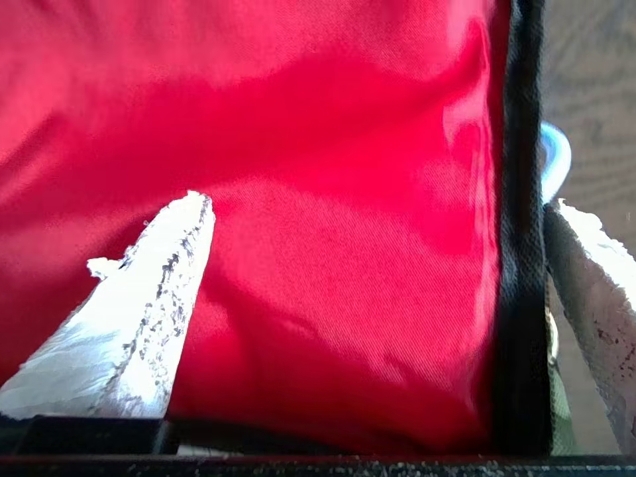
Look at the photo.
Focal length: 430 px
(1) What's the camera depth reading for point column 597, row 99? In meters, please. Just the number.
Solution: 0.172
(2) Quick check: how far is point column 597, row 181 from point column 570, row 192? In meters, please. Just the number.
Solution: 0.013
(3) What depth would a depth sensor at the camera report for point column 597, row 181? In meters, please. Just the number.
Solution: 0.197
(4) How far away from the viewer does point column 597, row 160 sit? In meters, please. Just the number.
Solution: 0.191
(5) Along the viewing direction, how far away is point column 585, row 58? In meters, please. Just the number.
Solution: 0.164
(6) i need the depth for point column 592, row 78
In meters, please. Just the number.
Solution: 0.168
